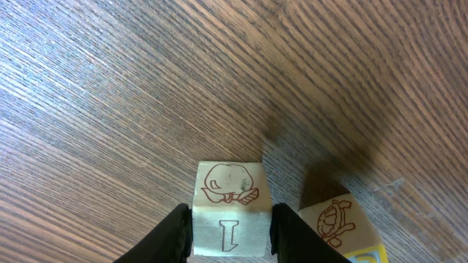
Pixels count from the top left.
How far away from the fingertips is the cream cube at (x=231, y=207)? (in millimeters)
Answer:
10 mm
